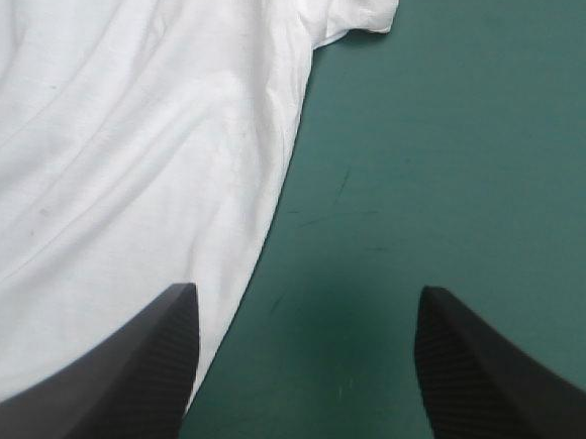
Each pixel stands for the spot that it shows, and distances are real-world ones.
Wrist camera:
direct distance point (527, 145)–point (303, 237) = 5.5 inches
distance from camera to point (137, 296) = 11.3 inches
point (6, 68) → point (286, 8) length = 7.0 inches
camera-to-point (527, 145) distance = 11.2 inches
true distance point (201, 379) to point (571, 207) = 8.9 inches
